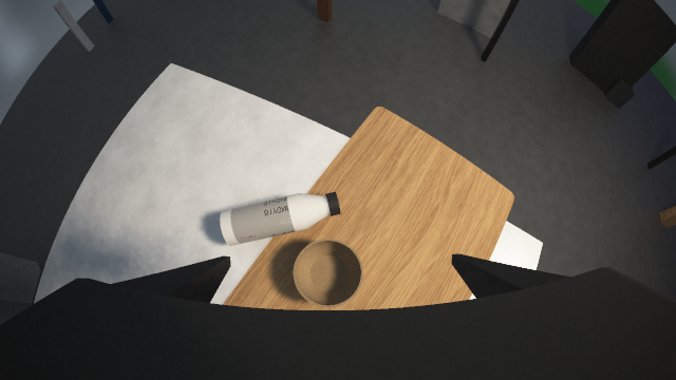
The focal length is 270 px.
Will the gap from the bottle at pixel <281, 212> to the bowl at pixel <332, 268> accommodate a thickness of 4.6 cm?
no
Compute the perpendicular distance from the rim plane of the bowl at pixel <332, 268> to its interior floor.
3.4 cm
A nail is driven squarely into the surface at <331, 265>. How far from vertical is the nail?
0°
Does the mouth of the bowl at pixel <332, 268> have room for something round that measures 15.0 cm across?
no
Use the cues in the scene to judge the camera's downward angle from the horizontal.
70°
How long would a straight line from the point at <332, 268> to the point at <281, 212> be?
9.8 cm
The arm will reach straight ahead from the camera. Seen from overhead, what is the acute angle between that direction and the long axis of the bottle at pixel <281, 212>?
75°
